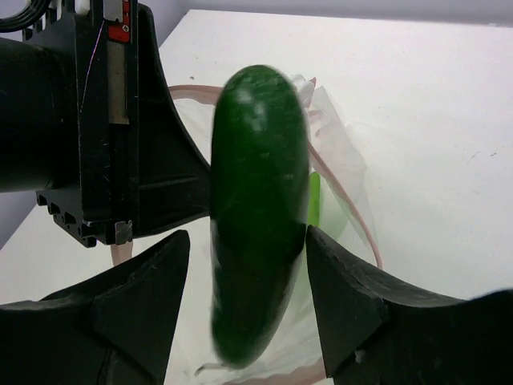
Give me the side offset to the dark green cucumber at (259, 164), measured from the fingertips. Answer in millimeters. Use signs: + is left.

-6

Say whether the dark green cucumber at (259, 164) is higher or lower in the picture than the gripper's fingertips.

higher

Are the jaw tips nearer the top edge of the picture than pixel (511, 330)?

yes

